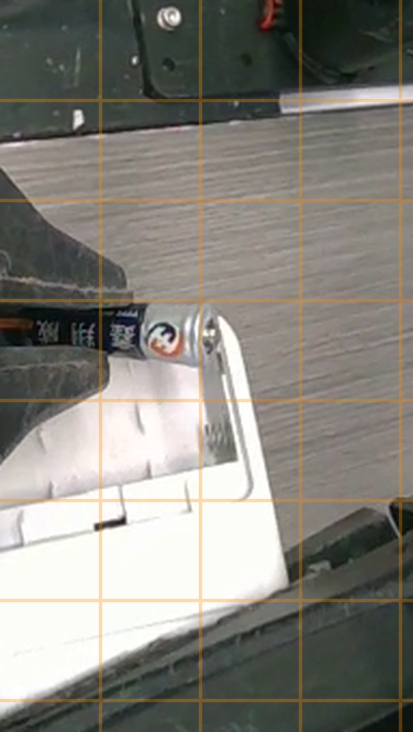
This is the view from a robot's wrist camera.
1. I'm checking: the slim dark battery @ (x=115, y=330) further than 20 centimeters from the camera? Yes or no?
No.
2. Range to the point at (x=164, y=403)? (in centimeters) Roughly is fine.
16 centimeters.
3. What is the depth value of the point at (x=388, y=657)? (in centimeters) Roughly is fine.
14 centimeters.
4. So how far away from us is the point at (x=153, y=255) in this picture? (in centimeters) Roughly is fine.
43 centimeters.
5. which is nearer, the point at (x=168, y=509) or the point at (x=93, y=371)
The point at (x=93, y=371).
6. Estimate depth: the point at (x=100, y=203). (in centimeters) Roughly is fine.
42 centimeters.
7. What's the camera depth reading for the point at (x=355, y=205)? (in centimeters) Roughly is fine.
47 centimeters.
